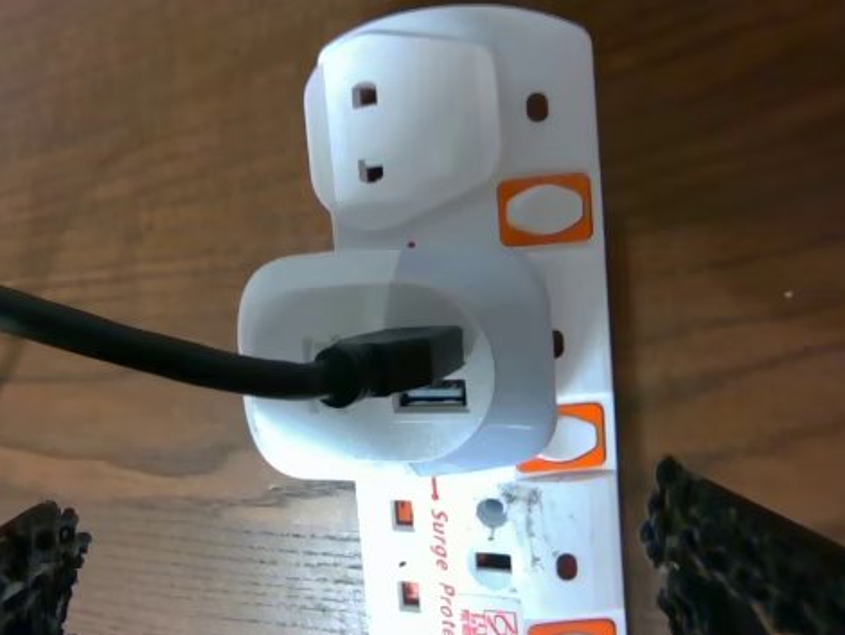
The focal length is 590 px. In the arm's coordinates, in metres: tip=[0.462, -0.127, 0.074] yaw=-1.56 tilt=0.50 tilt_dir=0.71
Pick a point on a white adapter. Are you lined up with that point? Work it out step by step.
White adapter: at (473, 423)
Where the gripper would land: (379, 486)
Gap right in the picture ≈ 0.019 m
Gap up in the picture ≈ 0.016 m
Picture right, in the arm's axes = (cos(yaw), sin(yaw)) = (cos(-1.56), sin(-1.56)) = (0.011, -1.000)
Picture up, in the arm's axes = (-sin(yaw), cos(yaw)) = (1.000, 0.011)
Move = gap right × picture right + gap up × picture up = 0.019 × (0.011, -1.000) + 0.016 × (1.000, 0.011) = (0.016, -0.019) m
Target = tip + move = (0.462, -0.127) + (0.016, -0.019) = (0.478, -0.146) m
Length of the move = √(0.016² + (-0.019)²) = 0.025 m
Lined up (within 0.02 m)? 0.025 ≥ 0.02, so no
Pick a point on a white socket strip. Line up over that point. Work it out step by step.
White socket strip: at (453, 141)
Where the gripper would land: (379, 486)
Gap right in the picture ≈ 0.011 m
Gap up in the picture ≈ 0.075 m
Picture right, in the arm's axes = (cos(yaw), sin(yaw)) = (cos(-1.56), sin(-1.56)) = (0.011, -1.000)
Picture up, in the arm's axes = (-sin(yaw), cos(yaw)) = (1.000, 0.011)
Move = gap right × picture right + gap up × picture up = 0.011 × (0.011, -1.000) + 0.075 × (1.000, 0.011) = (0.075, -0.010) m
Target = tip + move = (0.462, -0.127) + (0.075, -0.010) = (0.537, -0.137) m
Length of the move = √(0.075² + (-0.010)²) = 0.076 m
Lined up before the move (within 0.02 m)? 0.076 ≥ 0.02, so no
